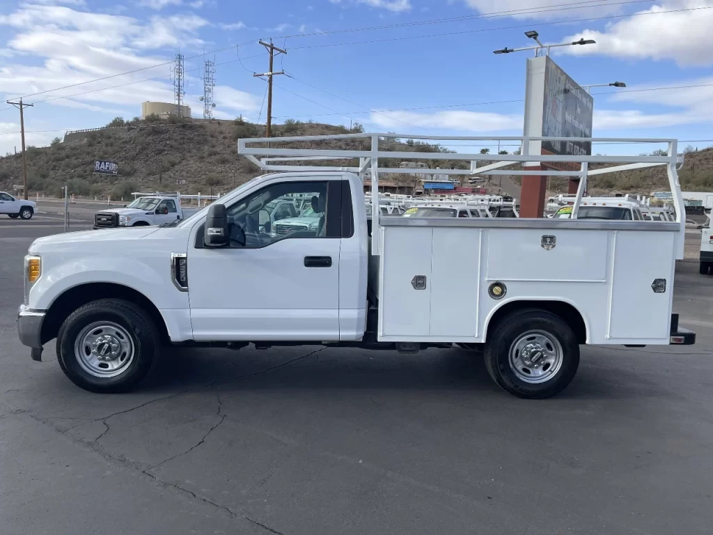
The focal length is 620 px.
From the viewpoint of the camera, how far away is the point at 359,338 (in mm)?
5820

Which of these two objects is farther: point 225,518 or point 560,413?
point 560,413

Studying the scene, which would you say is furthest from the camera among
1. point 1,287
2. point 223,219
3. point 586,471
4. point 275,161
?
point 1,287

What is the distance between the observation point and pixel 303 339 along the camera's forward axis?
5758 mm

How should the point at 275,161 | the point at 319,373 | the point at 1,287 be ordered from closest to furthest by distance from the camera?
the point at 319,373
the point at 275,161
the point at 1,287

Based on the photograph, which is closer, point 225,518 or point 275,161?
point 225,518

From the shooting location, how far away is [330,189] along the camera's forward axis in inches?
228

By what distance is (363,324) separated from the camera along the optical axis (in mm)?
5785

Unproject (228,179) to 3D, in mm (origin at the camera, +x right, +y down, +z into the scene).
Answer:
(-14491, -9990, 70062)

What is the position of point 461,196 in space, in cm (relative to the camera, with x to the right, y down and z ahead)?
(499, -340, 2941)

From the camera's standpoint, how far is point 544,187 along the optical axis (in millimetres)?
15094

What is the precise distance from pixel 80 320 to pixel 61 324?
394 mm

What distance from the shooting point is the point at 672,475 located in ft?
14.4

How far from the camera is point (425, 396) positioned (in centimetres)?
605

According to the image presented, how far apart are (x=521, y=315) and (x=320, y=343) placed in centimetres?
192

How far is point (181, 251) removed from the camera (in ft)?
18.5

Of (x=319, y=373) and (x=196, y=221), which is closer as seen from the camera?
(x=196, y=221)

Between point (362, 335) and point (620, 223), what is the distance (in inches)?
102

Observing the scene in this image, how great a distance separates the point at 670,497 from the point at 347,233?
3277mm

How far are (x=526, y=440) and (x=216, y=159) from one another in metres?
76.2

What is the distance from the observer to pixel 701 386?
659 cm

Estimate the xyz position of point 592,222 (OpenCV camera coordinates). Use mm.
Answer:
(2139, -406, 5590)

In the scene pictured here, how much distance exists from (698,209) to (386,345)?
2198 inches
